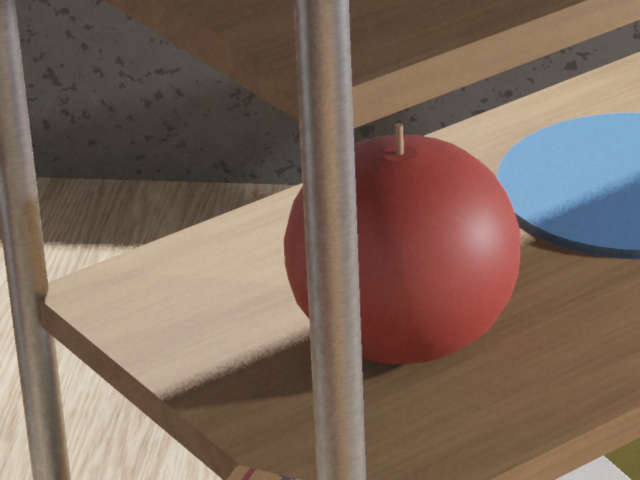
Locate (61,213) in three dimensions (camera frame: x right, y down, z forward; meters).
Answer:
(-0.133, -0.014, 1.186)

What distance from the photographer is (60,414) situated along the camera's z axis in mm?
837

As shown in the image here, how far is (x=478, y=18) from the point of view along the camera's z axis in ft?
2.099

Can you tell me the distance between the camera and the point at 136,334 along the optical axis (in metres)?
0.785

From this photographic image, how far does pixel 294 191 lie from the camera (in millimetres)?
866

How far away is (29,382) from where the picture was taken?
2.708 ft

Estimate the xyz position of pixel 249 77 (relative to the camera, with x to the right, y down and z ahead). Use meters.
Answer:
(-0.019, -0.045, 0.632)

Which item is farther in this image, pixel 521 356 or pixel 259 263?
pixel 259 263

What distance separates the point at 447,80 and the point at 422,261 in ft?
0.346

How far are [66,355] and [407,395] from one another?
35.6 cm

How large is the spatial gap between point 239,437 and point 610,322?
138mm

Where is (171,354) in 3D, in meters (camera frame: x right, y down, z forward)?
(-0.050, 0.039, 0.774)

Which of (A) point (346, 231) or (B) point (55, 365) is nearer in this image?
(A) point (346, 231)

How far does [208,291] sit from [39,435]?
0.087 metres

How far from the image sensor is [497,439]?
725 mm

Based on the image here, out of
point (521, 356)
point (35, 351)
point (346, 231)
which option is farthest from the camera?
point (35, 351)

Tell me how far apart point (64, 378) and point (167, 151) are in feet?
0.612

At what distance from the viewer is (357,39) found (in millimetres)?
631

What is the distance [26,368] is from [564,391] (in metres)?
0.200

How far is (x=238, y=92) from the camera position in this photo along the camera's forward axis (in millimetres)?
1178

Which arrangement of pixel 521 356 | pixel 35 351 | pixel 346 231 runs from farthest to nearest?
1. pixel 35 351
2. pixel 521 356
3. pixel 346 231

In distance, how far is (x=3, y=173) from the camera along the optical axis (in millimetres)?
781

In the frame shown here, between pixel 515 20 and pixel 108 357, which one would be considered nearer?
pixel 515 20
